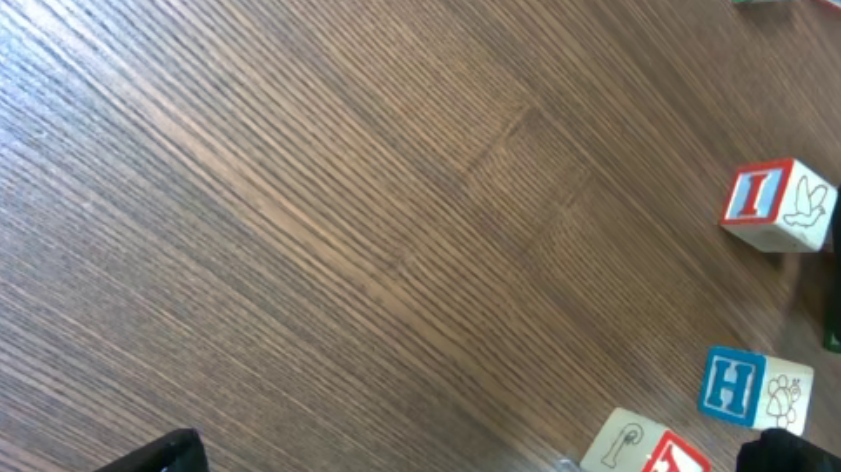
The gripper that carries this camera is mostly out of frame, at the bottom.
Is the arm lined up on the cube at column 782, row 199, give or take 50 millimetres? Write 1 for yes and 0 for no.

0

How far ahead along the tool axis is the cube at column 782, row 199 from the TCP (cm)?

about 14.4 centimetres

